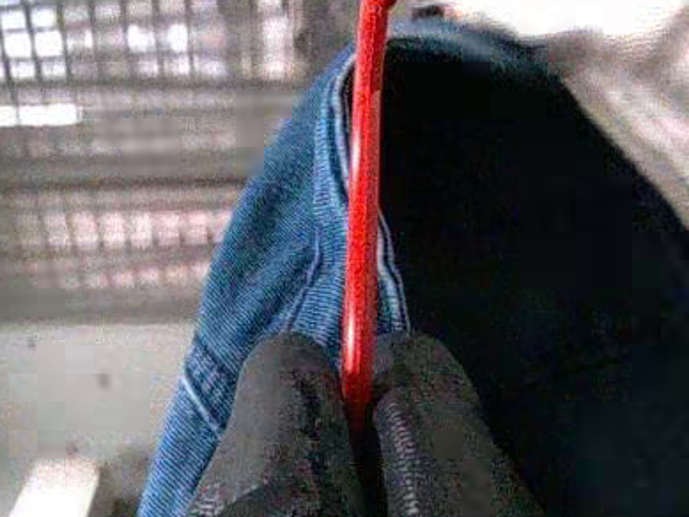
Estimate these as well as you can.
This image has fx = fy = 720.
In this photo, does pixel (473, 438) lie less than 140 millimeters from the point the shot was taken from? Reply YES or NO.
YES
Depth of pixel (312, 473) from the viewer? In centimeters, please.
Pixel (312, 473) sits about 6.3 centimeters away.
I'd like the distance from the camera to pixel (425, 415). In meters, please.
It's about 0.072 meters away.
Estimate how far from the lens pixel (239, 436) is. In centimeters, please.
About 6.8 centimeters.
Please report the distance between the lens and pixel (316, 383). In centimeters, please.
Maybe 7.5 centimeters.
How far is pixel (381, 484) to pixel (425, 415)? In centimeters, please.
Estimated: 0.8 centimeters.
